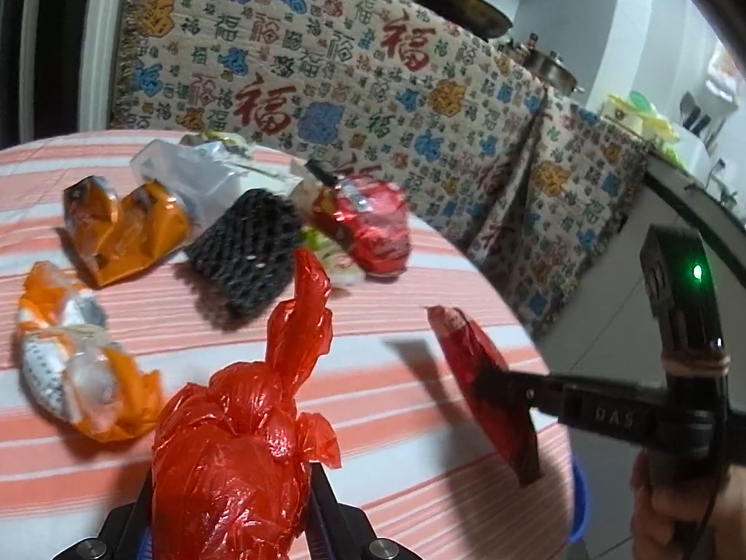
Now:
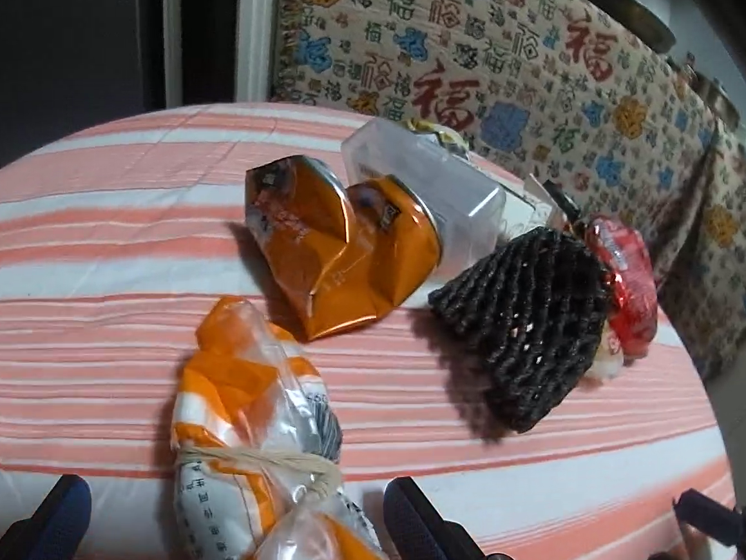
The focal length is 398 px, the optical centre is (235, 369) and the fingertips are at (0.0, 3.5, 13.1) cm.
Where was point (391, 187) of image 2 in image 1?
[152, 186]
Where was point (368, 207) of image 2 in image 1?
[141, 202]
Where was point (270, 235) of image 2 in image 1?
[75, 229]
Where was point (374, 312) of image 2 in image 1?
[142, 265]
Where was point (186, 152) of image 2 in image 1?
[31, 180]
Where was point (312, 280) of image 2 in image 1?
[95, 249]
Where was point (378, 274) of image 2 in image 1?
[145, 243]
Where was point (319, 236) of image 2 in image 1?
[99, 223]
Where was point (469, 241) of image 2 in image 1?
[214, 212]
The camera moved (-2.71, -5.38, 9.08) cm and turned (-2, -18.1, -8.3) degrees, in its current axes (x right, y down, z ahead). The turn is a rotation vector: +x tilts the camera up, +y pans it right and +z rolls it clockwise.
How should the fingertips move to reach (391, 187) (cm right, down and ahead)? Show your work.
In image 1: (152, 186)
Lens distortion: too large to triangulate
Depth by eye ~ 15.3 cm
Right of the camera ~ 6.9 cm
Down from the camera ~ -8.0 cm
From the fingertips = (right, down, depth) - fingertips = (6.9, -8.0, 15.3) - (0.0, 3.5, 13.1) = (6.9, -11.5, 2.2) cm
If I closed now, would that point be between the fingertips? no
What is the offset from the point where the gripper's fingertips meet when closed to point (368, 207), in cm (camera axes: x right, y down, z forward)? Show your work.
In image 1: (141, 202)
Lens distortion: too large to triangulate
Depth by eye ~ 15.8 cm
Right of the camera ~ 5.9 cm
Down from the camera ~ -7.1 cm
From the fingertips = (right, down, depth) - fingertips = (5.9, -7.1, 15.8) - (0.0, 3.5, 13.1) = (5.9, -10.6, 2.7) cm
If I closed now, would that point be between the fingertips? no
